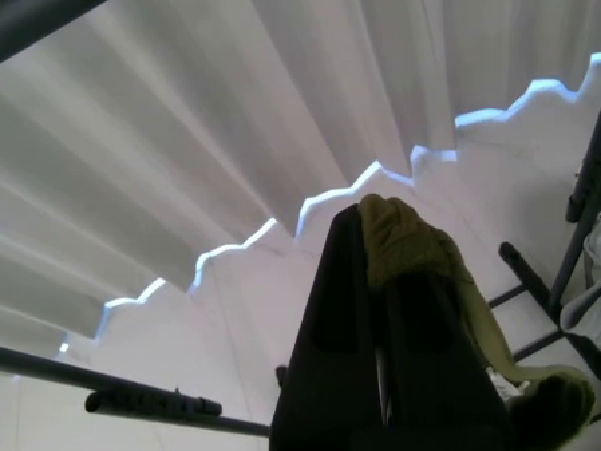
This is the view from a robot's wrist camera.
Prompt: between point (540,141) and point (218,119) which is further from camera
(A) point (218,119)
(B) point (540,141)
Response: B

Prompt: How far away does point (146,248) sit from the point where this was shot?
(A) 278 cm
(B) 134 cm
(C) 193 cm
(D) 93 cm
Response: B

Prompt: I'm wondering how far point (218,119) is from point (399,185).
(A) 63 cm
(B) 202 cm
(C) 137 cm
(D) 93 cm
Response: A

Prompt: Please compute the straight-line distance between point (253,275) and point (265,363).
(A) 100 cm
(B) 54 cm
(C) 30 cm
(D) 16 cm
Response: C

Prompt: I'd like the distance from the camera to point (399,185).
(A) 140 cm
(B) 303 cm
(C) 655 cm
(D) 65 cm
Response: A

